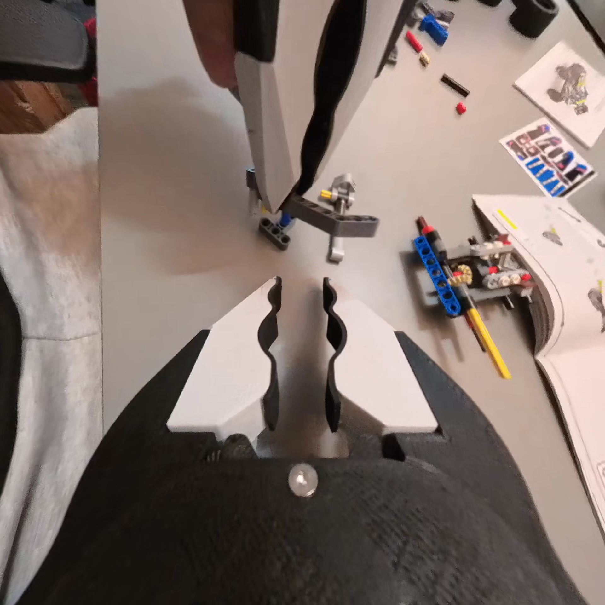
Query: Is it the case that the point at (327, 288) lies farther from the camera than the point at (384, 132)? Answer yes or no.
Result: No.
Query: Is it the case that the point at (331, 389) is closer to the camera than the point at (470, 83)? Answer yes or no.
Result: Yes.
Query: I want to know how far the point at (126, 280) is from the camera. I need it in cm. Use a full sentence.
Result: The range from the camera to the point at (126, 280) is 13.9 centimeters.
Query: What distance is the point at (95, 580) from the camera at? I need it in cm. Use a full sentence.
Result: From the viewpoint of this photo, the point at (95, 580) is 3.8 centimeters away.
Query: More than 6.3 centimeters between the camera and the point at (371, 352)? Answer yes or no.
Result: Yes.
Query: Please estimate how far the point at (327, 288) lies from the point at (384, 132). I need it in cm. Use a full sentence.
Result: The Euclidean distance from the point at (327, 288) to the point at (384, 132) measures 17.3 centimeters.
